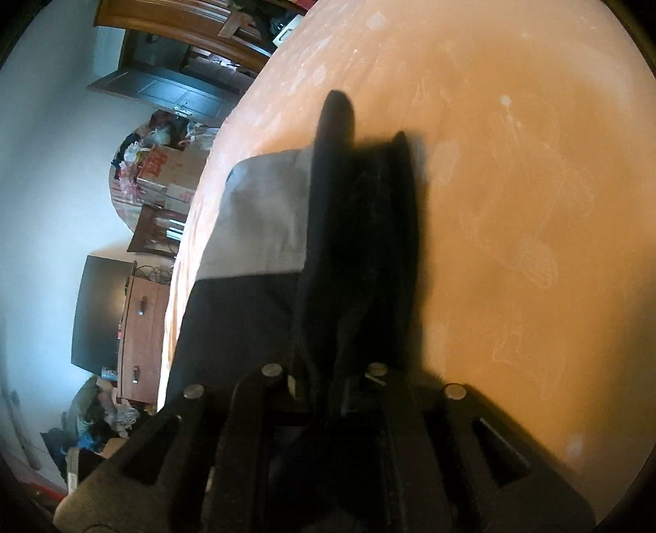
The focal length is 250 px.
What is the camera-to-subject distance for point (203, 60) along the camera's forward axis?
6.845 feet

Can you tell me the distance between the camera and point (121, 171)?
141.1cm

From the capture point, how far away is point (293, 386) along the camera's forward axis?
0.264 ft

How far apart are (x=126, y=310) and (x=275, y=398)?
1642 mm

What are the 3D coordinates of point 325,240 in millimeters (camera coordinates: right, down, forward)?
(0, -10, 109)

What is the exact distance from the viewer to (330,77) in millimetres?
236

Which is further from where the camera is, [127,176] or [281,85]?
[127,176]

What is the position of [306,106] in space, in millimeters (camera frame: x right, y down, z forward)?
(-22, -191, 269)

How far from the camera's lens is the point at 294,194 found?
155 millimetres

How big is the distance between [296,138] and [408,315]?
236 mm

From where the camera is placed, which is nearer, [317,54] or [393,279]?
[393,279]

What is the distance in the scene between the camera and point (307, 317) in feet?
0.333

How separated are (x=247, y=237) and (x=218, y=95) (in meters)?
2.789

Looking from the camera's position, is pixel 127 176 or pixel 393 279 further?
pixel 127 176

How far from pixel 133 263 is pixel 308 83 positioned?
1.738 meters

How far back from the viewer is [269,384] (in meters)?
0.077

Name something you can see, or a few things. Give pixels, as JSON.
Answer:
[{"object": "bed", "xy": [513, 172]}]

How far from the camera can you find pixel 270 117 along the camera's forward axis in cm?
38.5
